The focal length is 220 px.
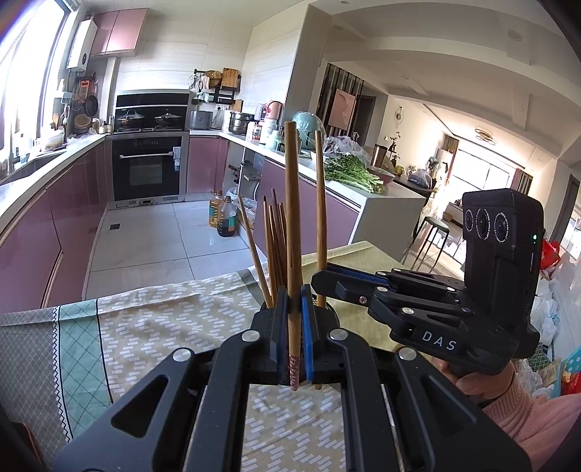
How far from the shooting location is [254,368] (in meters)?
0.07

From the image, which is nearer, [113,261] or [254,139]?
[113,261]

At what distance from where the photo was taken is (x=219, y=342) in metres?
0.27

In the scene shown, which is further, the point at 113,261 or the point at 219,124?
the point at 219,124

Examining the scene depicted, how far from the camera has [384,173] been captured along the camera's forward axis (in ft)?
3.60

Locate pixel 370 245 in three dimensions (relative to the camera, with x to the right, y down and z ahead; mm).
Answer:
(224, 31, 618)

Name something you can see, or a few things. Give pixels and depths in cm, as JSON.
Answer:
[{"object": "floor", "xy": [201, 233], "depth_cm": 181.3}, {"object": "oven", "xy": [147, 171], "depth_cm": 183.4}, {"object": "wooden chopstick", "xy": [292, 225], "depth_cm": 11.2}, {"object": "patterned cloth", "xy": [153, 327], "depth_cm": 25.3}]

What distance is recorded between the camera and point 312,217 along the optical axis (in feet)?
3.46

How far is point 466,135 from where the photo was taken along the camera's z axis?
4453mm

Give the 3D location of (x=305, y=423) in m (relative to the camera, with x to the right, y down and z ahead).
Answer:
(0.016, 0.220, 0.191)

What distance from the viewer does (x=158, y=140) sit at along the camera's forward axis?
1.75m

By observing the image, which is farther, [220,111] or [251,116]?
[220,111]

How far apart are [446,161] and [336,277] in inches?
291.33

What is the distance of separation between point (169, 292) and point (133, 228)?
1.77 metres

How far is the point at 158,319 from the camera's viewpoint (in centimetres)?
26.5

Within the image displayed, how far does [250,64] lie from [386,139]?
3238mm

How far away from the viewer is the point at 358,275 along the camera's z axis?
0.15 metres

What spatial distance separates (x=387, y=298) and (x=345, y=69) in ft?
13.63
